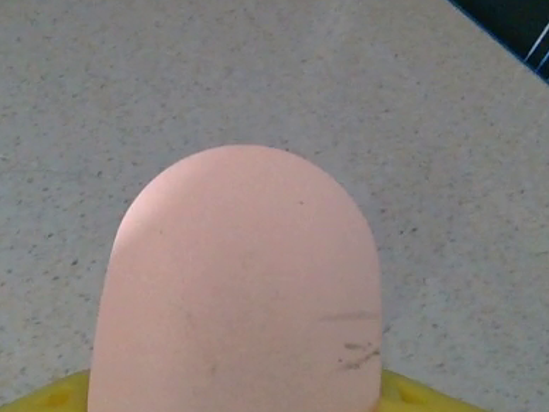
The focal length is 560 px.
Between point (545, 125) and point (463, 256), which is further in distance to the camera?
point (545, 125)

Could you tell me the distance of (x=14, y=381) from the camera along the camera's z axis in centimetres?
29.1

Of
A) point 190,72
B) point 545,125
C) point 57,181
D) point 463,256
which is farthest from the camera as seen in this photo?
point 545,125

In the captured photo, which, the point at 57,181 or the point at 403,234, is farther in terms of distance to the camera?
the point at 403,234

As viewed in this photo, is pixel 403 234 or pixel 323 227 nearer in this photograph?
pixel 323 227

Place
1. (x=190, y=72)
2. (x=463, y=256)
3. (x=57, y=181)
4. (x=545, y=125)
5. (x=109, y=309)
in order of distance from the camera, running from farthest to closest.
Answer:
1. (x=545, y=125)
2. (x=190, y=72)
3. (x=463, y=256)
4. (x=57, y=181)
5. (x=109, y=309)

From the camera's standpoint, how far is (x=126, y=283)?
0.253ft

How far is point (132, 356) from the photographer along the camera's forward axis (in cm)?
7.5

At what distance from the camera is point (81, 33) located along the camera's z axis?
506mm

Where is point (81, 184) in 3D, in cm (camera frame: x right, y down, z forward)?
(-14.0, -1.5, 39.0)

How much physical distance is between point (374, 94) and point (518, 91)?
0.163m

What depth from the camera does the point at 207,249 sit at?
0.260 ft

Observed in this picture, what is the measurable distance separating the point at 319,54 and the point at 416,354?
319 mm

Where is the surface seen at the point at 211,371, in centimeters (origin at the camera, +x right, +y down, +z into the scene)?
(-0.9, 2.3, 7.6)

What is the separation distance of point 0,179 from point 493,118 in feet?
1.436

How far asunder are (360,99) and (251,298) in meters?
0.462

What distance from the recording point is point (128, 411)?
0.073 meters

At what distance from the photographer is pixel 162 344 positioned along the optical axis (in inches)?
2.99

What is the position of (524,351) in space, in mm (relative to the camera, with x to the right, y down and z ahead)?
(162, 95, 376)

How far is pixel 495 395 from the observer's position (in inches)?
13.80

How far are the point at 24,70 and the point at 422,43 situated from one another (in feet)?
1.335

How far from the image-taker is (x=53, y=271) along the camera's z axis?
0.340 meters

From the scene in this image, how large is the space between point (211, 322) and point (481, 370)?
327 mm
